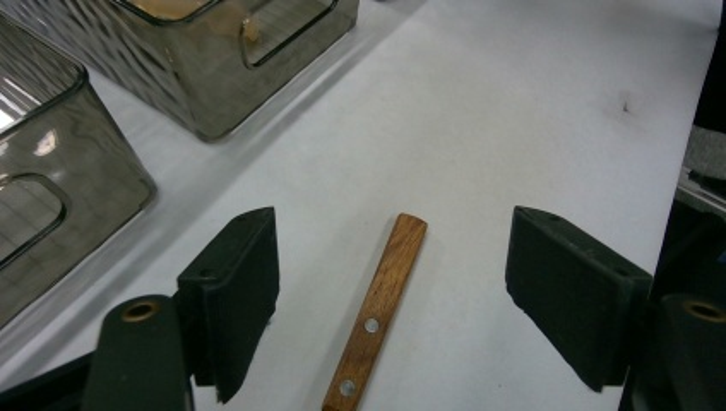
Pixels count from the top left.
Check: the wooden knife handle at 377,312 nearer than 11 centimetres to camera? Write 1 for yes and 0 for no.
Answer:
0
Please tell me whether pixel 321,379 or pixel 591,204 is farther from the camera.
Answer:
Pixel 591,204.
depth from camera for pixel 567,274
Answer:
Roughly 7.9 centimetres.
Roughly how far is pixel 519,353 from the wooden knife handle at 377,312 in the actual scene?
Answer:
Roughly 7.1 centimetres.
